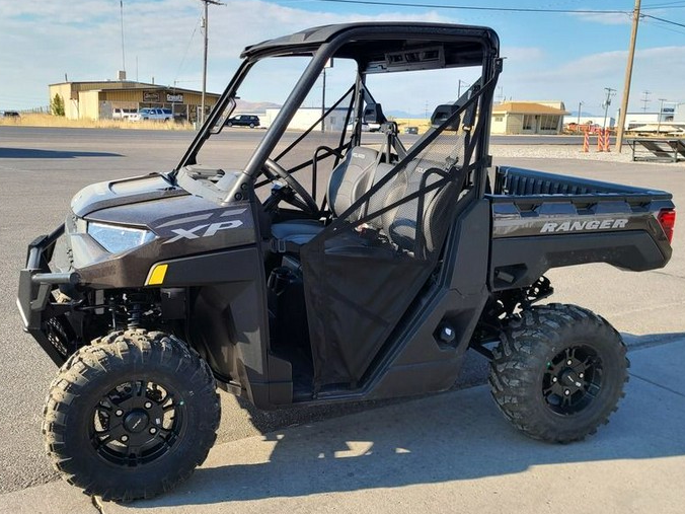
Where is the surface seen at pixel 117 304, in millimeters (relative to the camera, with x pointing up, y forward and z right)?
(-221, 3196, -1050)

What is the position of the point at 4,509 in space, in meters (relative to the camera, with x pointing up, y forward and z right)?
(-1.07, 2.88, -1.43)

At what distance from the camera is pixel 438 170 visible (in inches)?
136

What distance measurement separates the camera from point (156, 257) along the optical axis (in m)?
2.85

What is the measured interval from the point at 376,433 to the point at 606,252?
1619 millimetres

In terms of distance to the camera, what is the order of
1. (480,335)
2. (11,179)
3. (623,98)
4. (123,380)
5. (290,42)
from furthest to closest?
(623,98), (11,179), (480,335), (290,42), (123,380)

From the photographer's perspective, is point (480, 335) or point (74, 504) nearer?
point (74, 504)

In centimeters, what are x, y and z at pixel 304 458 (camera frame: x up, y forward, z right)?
(-100, 344, -19)

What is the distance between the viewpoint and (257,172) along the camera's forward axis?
3.04 meters

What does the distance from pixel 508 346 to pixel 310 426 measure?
114cm

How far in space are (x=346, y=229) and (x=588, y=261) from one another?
146cm

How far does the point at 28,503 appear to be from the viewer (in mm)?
2929

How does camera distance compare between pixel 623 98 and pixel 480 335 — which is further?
pixel 623 98

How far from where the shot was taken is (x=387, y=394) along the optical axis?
3406 mm

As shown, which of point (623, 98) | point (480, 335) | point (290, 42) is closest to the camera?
point (290, 42)

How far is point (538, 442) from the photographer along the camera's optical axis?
3.78m

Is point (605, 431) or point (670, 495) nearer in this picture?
point (670, 495)

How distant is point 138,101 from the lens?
75.5 metres

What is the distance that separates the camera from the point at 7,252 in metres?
7.46

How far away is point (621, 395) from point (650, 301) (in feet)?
10.3

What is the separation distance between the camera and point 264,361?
10.1 feet

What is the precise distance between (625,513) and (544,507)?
0.35 metres

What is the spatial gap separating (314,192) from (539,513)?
223 cm
